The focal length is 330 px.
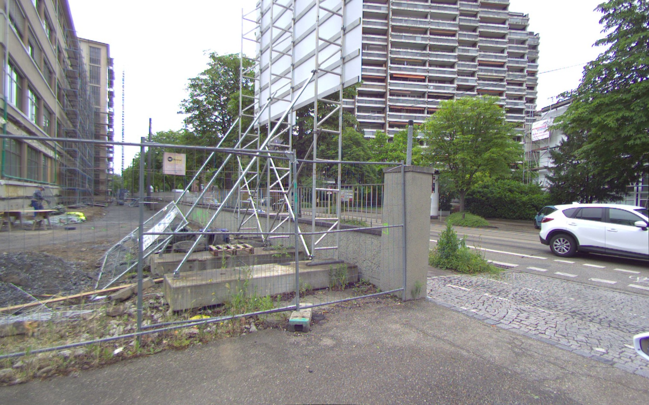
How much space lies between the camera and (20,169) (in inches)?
870

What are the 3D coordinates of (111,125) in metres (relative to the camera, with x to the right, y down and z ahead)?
(-44.21, -15.59, 68.08)

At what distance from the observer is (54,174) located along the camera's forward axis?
115ft

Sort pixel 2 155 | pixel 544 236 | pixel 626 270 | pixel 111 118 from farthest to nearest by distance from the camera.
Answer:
pixel 111 118 → pixel 2 155 → pixel 544 236 → pixel 626 270

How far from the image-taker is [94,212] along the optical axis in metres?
22.0

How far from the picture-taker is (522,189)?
1197 inches

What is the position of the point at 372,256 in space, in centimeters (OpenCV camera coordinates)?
(76, 83, 559)

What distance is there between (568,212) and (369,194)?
968 cm

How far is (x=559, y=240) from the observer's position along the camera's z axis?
10.6 meters

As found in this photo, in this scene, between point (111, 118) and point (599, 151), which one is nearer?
point (599, 151)

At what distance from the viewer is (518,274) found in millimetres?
7855

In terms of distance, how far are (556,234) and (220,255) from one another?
10496 mm

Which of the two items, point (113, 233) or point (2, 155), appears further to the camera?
point (2, 155)

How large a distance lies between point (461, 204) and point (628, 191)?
45.1 feet

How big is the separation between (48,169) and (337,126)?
37.2 meters

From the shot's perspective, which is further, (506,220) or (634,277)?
(506,220)

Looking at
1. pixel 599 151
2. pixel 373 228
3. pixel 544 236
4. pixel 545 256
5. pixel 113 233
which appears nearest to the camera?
pixel 373 228

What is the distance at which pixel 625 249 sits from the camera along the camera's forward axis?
9.29 m

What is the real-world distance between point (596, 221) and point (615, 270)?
1.98 m

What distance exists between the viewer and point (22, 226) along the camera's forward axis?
1422 centimetres

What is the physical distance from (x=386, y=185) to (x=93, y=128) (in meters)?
73.9

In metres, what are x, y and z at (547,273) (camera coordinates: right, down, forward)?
(5.43, 1.62, 8.21)

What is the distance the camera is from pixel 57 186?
35.5m
